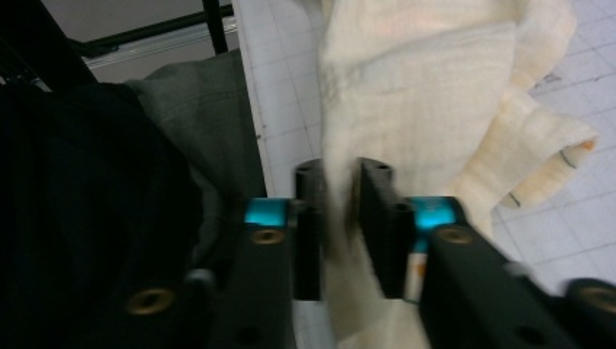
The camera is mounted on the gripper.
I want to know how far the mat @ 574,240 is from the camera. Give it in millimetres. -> 128 millimetres
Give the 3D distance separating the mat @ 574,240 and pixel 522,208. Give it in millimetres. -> 25 millimetres
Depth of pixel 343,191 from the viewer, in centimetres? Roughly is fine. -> 12 centimetres
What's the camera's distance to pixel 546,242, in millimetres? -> 129 millimetres
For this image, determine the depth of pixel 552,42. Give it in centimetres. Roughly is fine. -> 15 centimetres
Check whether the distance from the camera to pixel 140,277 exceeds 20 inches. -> no
